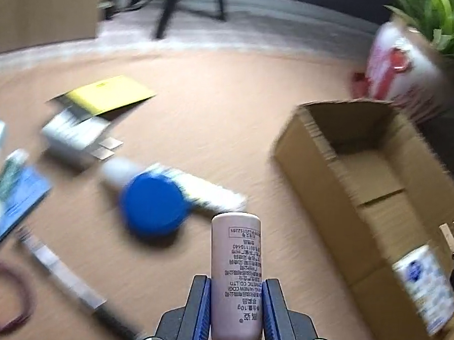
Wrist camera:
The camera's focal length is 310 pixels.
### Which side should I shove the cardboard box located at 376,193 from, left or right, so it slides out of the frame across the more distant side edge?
right

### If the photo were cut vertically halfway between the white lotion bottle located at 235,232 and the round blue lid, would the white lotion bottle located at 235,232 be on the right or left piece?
right

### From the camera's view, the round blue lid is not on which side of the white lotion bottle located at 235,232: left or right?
right

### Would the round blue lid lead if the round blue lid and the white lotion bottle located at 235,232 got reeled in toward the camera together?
no

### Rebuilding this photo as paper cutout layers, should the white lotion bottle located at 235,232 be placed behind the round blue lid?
no

